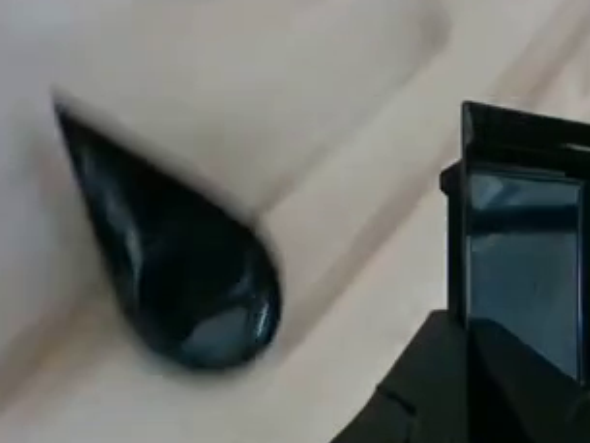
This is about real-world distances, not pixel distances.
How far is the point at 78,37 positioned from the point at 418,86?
13.2 cm

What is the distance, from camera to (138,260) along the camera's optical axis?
0.184m

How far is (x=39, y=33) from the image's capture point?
18.9 centimetres

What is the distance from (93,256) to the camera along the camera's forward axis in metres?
0.194

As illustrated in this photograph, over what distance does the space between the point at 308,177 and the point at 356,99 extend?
38 millimetres

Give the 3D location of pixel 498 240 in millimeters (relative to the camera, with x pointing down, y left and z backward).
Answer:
(4, -39, -115)

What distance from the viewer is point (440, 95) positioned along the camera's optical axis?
0.267 m

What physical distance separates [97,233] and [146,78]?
0.054 metres

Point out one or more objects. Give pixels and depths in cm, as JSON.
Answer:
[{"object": "square plate", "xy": [567, 267], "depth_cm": 12.2}]

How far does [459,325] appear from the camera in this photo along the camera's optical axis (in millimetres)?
96

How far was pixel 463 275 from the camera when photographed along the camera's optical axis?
106 millimetres

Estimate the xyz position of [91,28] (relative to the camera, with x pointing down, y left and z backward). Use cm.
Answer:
(-5.6, 5.7, -19.5)

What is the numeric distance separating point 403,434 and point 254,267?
0.481 feet

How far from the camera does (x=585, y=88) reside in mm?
326

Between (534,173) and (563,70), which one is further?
(563,70)

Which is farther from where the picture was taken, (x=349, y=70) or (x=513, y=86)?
(x=513, y=86)

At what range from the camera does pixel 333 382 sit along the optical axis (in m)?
0.236
